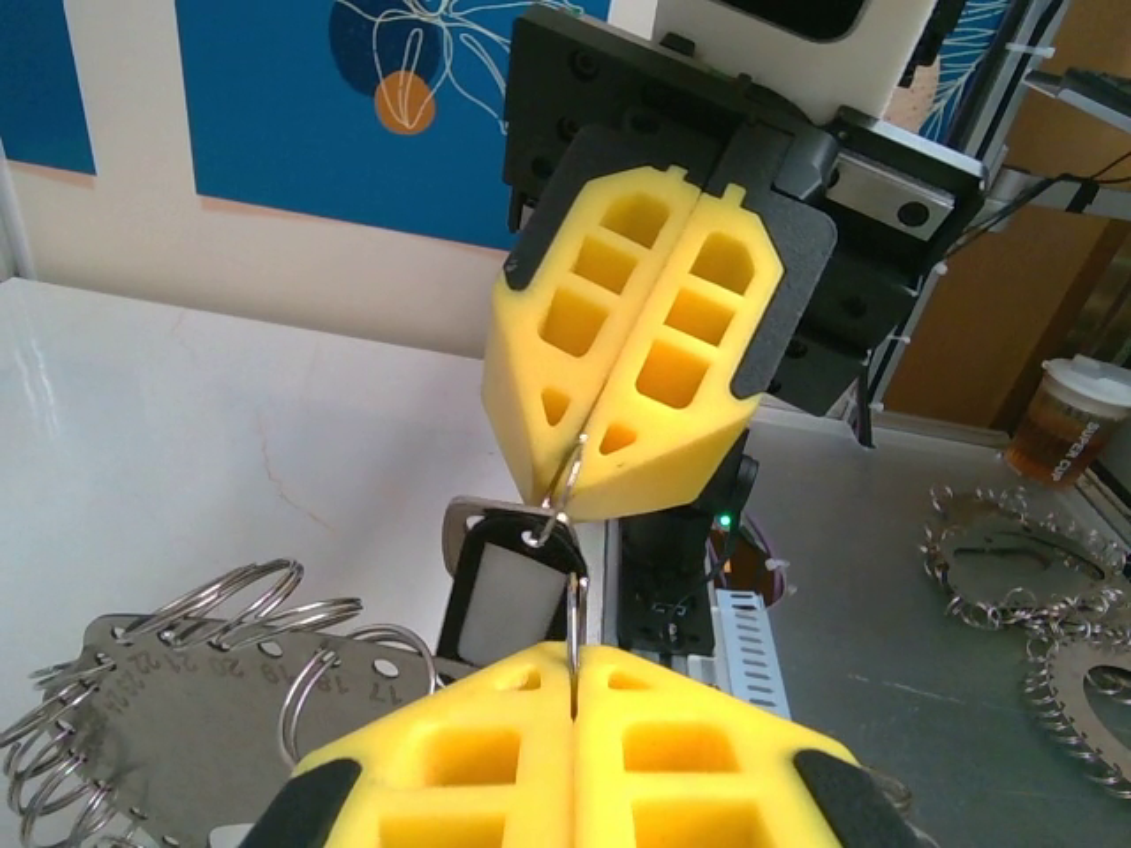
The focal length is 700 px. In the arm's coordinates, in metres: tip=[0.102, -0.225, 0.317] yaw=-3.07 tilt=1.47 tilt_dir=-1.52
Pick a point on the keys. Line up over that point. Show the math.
Keys: at (513, 592)
Spot straight below the gripper: below the image
Gap right in the image ≈ -0.009 m
Gap up in the image ≈ 0.030 m
Image right, in the arm's axes = (cos(yaw), sin(yaw)) = (cos(-3.07), sin(-3.07)) = (-0.997, -0.072)
Image up, in the arm's axes = (-sin(yaw), cos(yaw)) = (0.072, -0.997)
Move = gap right * image right + gap up * image up = -0.009 * (-0.997, -0.072) + 0.030 * (0.072, -0.997) = (0.011, -0.029) m
New position = tip + move = (0.102, -0.225) + (0.011, -0.029) = (0.113, -0.254) m
Length of the move = sqrt(0.011^2 + (-0.029)^2) = 0.031 m
Lined up to begin with (within 0.02 m)? 0.031 >= 0.02, so no
